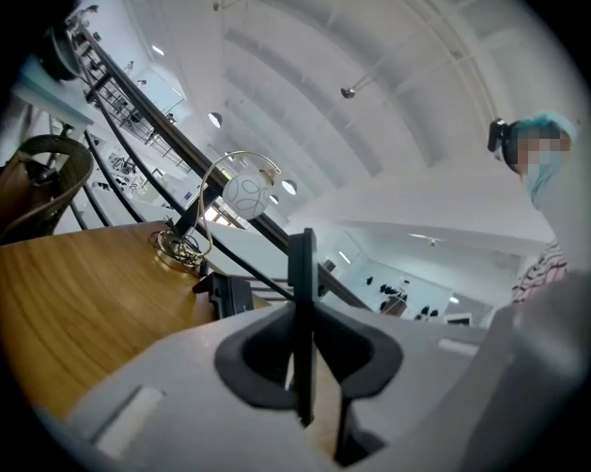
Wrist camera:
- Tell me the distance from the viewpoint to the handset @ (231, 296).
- About 31.1 centimetres.
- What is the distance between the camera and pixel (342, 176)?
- That's 430.0 centimetres.
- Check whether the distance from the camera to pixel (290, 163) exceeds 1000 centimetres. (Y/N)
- N
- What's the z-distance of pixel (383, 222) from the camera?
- About 220.9 centimetres from the camera.
